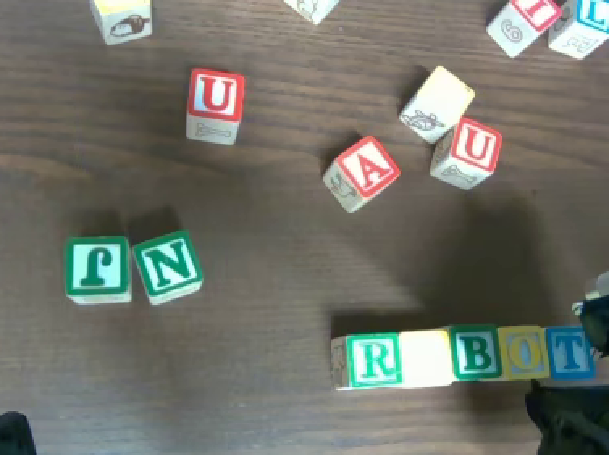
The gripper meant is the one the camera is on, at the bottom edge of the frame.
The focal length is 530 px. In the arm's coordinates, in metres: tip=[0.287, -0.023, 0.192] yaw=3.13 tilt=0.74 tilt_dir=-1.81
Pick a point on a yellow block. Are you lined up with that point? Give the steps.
Yellow block: at (522, 339)
Where the gripper would land if it went straight down: (205, 413)
Error right in the picture ≈ 0.173 m
Error up in the picture ≈ 0.042 m
Picture right, in the arm's axes = (cos(yaw), sin(yaw)) = (cos(3.13), sin(3.13)) = (-1.000, 0.012)
Picture up, in the arm's axes = (-sin(yaw), cos(yaw)) = (-0.012, -1.000)
Move = error right * picture right + error up * picture up = 0.173 * (-1.000, 0.012) + 0.042 * (-0.012, -1.000) = (-0.174, -0.040) m
Target = tip + move = (0.287, -0.023) + (-0.174, -0.040) = (0.113, -0.063) m
Distance to move = sqrt((-0.174)^2 + (-0.040)^2) = 0.179 m
Lined up (within 0.02 m)? 0.179 >= 0.02, so no
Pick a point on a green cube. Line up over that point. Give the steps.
Green cube: at (97, 273)
Where the gripper would land if it went straight down: (205, 413)
Error right in the picture ≈ -0.059 m
Error up in the picture ≈ 0.067 m
Picture right, in the arm's axes = (cos(yaw), sin(yaw)) = (cos(3.13), sin(3.13)) = (-1.000, 0.012)
Picture up, in the arm's axes = (-sin(yaw), cos(yaw)) = (-0.012, -1.000)
Move = error right * picture right + error up * picture up = -0.059 * (-1.000, 0.012) + 0.067 * (-0.012, -1.000) = (0.058, -0.068) m
Target = tip + move = (0.287, -0.023) + (0.058, -0.068) = (0.345, -0.091) m
Distance to move = sqrt(0.058^2 + (-0.068)^2) = 0.089 m
Lined up before moving (within 0.02 m)? 0.089 >= 0.02, so no
